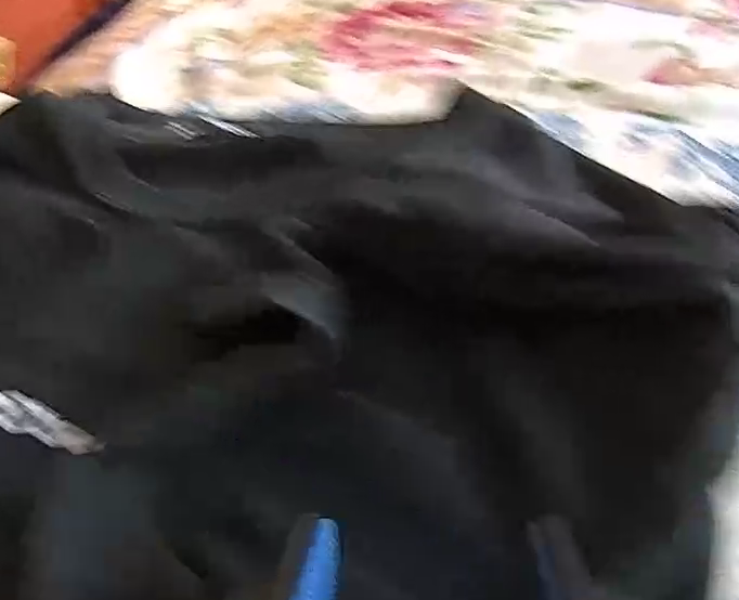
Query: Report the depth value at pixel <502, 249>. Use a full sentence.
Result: Pixel <502, 249> has a depth from the camera of 17 centimetres.
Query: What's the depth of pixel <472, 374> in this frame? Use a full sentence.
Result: From the lens, pixel <472, 374> is about 16 centimetres away.
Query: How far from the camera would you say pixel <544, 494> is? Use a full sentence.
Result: Pixel <544, 494> is at a depth of 13 centimetres.
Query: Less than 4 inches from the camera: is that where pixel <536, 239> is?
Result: no
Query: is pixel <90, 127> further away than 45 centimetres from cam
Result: no
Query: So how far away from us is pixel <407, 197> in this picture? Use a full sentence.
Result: The range from the camera to pixel <407, 197> is 18 centimetres.
